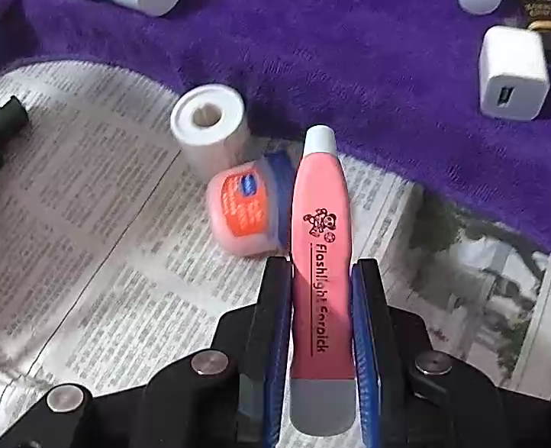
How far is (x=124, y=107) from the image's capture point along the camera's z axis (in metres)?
0.222

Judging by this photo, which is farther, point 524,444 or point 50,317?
point 50,317

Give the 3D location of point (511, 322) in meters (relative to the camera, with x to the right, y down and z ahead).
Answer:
(0.082, 0.037, 0.149)

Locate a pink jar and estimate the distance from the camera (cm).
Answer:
(245, 207), 16.4 cm

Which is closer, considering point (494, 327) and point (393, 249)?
point (494, 327)

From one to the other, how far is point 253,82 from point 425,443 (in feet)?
0.471

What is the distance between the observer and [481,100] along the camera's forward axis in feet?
0.578

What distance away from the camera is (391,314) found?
99mm

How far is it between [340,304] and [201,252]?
8.1 centimetres

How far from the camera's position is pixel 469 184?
0.517 feet

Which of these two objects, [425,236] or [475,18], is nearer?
[425,236]

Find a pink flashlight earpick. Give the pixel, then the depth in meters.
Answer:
[321, 268], 0.120 meters

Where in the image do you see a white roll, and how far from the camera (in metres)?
(209, 127), 0.181 metres

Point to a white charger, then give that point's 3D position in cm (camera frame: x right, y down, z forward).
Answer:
(514, 73), at (9.2, -5.6, 15.6)

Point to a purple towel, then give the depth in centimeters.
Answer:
(358, 1), 22.2 centimeters

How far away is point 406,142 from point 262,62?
61 mm

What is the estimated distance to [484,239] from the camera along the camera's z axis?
164mm

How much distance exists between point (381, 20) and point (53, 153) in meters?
0.179

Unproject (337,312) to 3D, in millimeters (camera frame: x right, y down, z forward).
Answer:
(15, 22, 115)

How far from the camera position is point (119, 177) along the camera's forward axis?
204 mm

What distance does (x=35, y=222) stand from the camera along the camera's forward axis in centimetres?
20.0

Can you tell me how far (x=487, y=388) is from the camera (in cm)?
7.2
